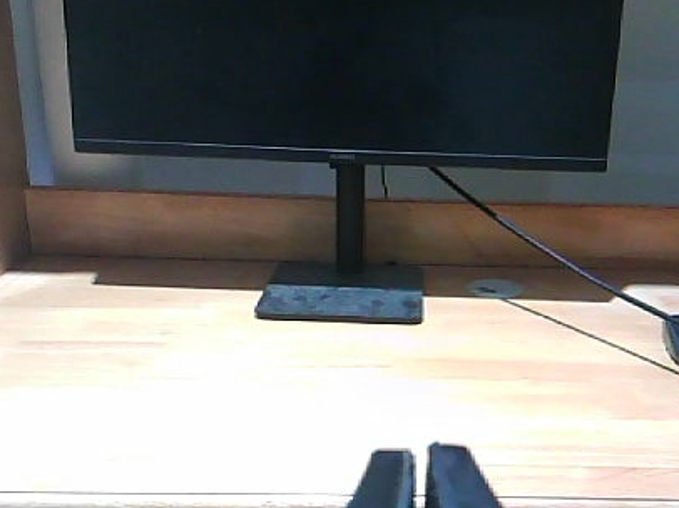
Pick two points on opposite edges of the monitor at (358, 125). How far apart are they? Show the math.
Actual span ≈ 53.7 cm
Endpoints: (72, 125), (611, 125)
Span in the image = 611 − 72 = 539 px
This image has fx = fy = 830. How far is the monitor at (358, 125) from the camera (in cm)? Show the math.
Depth = focal length × actual span / span in the image = 830 × 53.7 / 539 = 82.7 cm
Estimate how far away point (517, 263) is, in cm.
105.6
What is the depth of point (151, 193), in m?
1.008
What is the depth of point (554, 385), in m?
0.739
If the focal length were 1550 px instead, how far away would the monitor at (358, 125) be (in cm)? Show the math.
Depth = focal length × actual span / span in the image = 1550 × 53.7 / 539 = 154.4 cm
